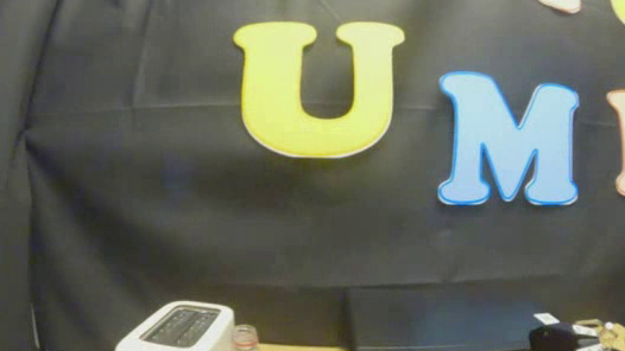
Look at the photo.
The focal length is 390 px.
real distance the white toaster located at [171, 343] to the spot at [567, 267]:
0.852m.
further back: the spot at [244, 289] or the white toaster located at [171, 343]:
The spot at [244, 289].
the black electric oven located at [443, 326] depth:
0.477m.
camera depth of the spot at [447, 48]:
0.769m.
